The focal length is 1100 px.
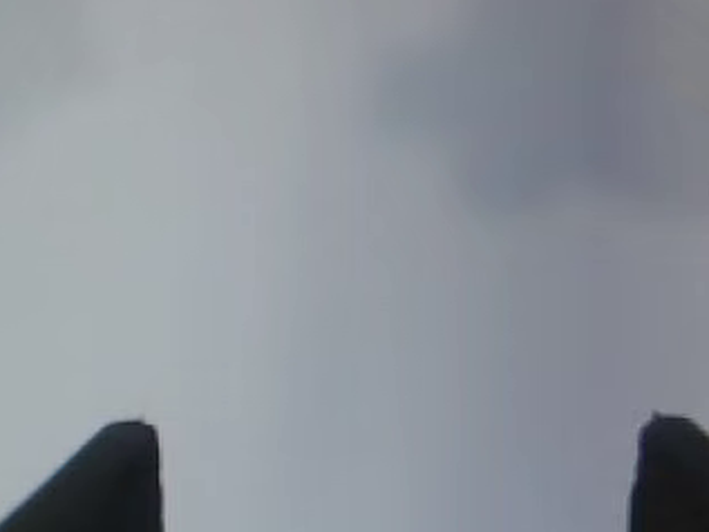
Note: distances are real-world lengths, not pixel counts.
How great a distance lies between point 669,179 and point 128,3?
0.145 meters

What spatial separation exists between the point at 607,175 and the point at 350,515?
0.109m

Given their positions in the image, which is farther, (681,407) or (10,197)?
(681,407)

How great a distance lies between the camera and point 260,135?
273 mm

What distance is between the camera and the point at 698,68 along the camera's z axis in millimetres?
285

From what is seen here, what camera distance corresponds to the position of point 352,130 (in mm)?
276

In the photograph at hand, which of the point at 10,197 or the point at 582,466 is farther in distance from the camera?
the point at 582,466

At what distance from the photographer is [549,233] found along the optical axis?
283 mm

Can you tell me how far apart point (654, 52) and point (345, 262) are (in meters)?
0.097

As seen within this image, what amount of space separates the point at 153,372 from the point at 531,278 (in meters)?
0.098

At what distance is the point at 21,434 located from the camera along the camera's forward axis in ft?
0.890

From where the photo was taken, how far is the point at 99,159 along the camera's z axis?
269 millimetres

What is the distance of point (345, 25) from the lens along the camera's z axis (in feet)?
0.899

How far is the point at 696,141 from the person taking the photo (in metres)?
0.286

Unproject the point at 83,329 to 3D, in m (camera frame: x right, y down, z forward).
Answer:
(-0.066, 0.015, 0.271)

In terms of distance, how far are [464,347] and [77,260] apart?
0.325 feet

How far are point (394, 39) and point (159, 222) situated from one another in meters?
0.075

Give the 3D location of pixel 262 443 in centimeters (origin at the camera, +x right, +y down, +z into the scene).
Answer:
(-2.3, 4.4, 27.8)

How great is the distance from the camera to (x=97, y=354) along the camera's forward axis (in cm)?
27.2

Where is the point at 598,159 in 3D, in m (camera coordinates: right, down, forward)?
(0.063, -0.028, 0.283)
